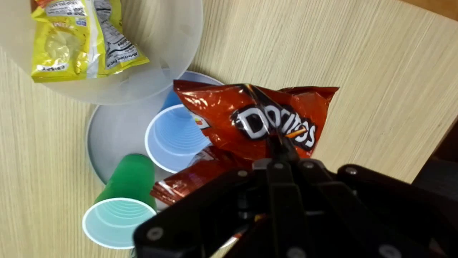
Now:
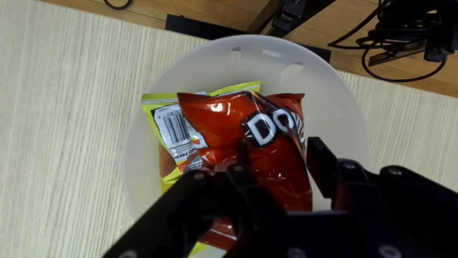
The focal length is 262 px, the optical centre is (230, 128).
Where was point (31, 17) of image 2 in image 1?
out of view
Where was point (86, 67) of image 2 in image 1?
out of view
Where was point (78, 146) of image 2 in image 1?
out of view
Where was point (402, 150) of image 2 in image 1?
[289, 17]
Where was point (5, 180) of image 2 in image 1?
out of view
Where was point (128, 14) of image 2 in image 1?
out of view
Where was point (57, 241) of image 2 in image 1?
out of view
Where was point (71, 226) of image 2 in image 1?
out of view
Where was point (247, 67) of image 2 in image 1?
out of view
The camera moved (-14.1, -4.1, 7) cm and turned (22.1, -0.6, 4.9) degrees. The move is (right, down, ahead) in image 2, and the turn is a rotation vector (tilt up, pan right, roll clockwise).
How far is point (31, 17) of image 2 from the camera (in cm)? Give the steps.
Match in image 1: out of view, so can't triangulate
Depth: about 24.8 cm
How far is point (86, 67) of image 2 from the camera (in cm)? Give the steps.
Match in image 1: out of view, so can't triangulate
Depth: about 26.1 cm
